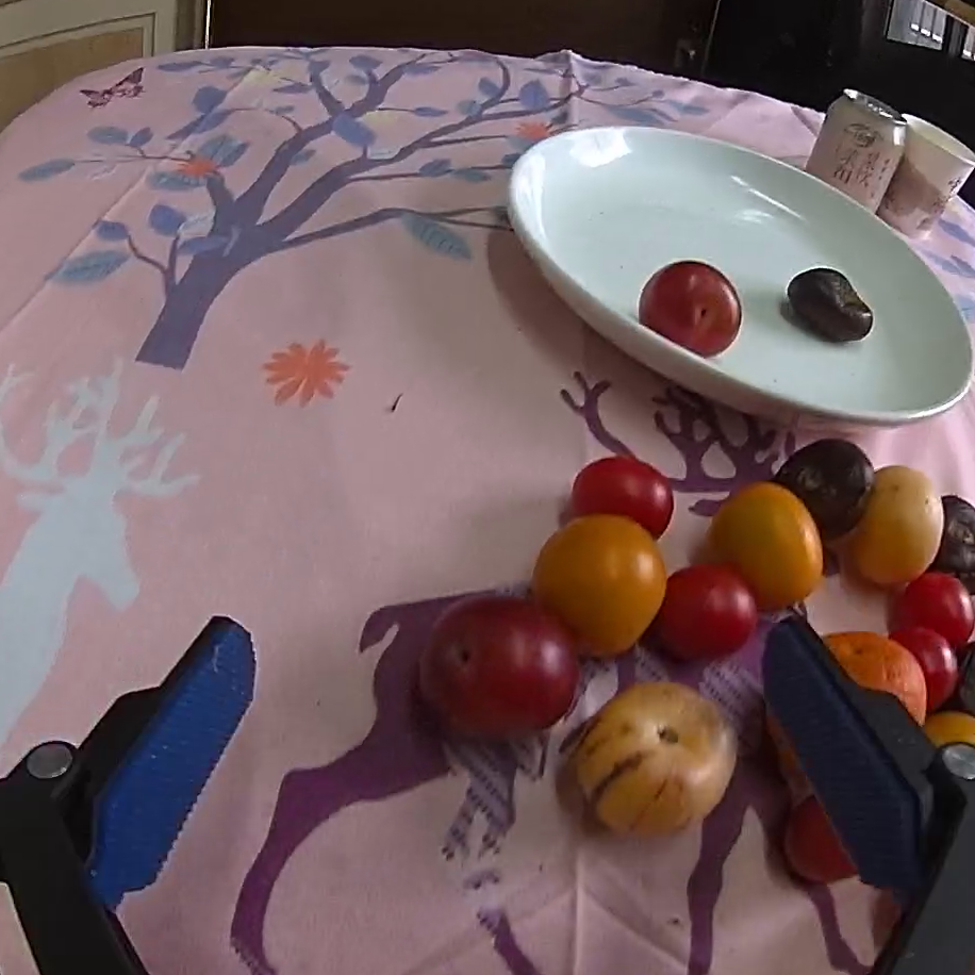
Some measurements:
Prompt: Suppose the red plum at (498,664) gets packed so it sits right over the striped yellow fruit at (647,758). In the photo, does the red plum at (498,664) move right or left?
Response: Right.

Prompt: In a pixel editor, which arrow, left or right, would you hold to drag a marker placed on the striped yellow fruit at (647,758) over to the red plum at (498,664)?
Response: Left.

